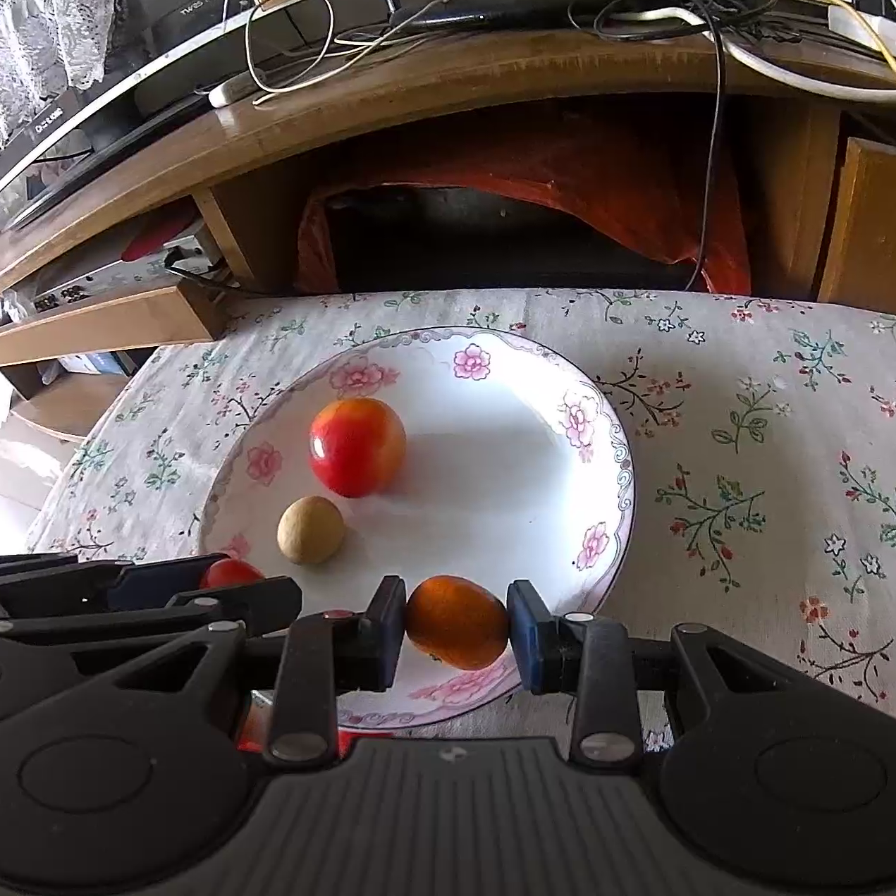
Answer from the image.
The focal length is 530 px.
Range to the white floral plate near 512,483 in inches? Use a full sentence.
The camera sees the white floral plate near 512,483 at a depth of 8.7 inches.
Edge to edge, how wide is the red tomato near 355,436 in inches? Use a full sentence.
Side to side, the width of the red tomato near 355,436 is about 1.6 inches.
What is the distance between the small orange near 453,617 and the small tan round fruit near 312,528, measured point to point in inches? Use a full sentence.
The distance from the small orange near 453,617 to the small tan round fruit near 312,528 is 4.0 inches.
the small tan round fruit near 312,528, width
Measure in inches. Use a full sentence.
A gripper closing on the small tan round fruit near 312,528 needs an opening of about 1.2 inches.
What's the depth of the small orange near 453,617 in this frame in inches? Use a full sentence.
In this image, the depth of the small orange near 453,617 is roughly 5.1 inches.
